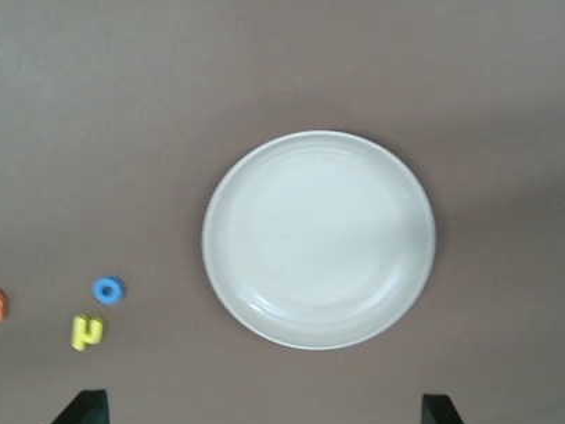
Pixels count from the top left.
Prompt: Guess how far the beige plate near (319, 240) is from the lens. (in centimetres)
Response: Approx. 48.1cm

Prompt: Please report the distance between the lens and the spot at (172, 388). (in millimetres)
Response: Approx. 532mm

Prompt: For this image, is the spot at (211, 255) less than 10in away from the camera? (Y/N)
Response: N

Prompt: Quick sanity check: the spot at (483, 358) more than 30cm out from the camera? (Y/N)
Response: Y

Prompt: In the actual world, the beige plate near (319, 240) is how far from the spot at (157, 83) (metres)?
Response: Approx. 0.194m

